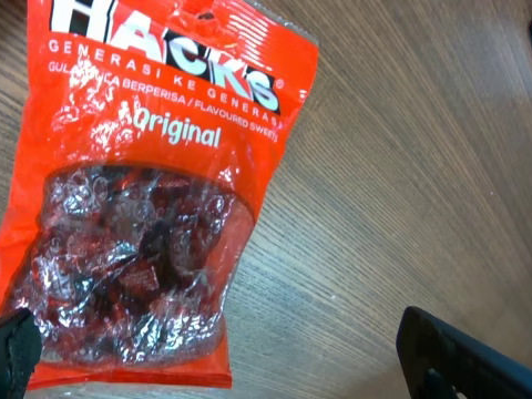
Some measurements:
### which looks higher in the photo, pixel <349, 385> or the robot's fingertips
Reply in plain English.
The robot's fingertips are higher in the photo.

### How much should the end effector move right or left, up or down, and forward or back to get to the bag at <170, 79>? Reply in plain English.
To land the fingertips on the bag at <170, 79>, translate the gripper 0.6 in to the left, 2.2 in up and 1.9 in forward.

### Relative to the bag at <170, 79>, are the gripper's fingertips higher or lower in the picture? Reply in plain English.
In the picture, the gripper's fingertips appear lower than the bag at <170, 79>.

